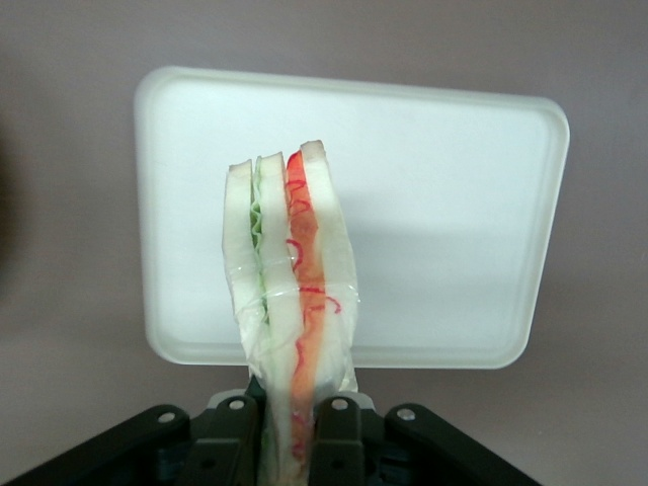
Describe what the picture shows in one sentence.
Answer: A black gripper holds a wrapped sandwich with green and orange-red fillings over a white rectangular tray on a grayish-brown surface.
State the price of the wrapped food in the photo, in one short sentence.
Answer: The photo doesn't show the price, so I can't tell.
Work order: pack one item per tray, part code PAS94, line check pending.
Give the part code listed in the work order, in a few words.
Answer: Part code PAS94
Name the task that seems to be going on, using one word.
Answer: Grasping
How far apart, point to point, are the sandwich at [293, 304] and the cream tray at [456, 222]?
Answer: Roughly 28.6 cm in a straight line.
